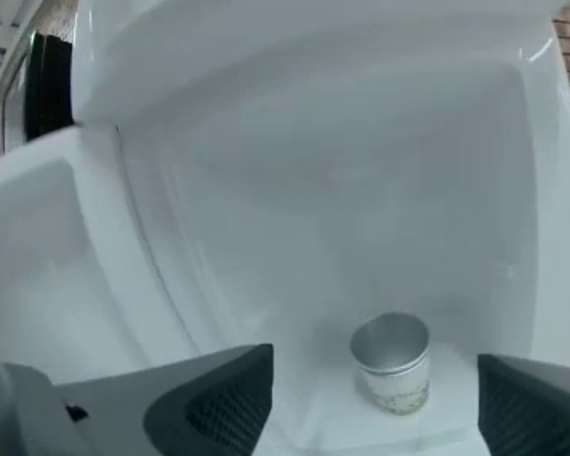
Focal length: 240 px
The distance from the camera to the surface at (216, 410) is 2.2 in.
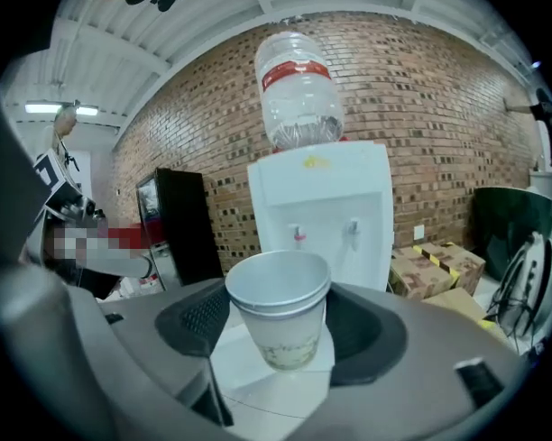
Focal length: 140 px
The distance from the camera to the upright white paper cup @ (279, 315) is 2.7 in.
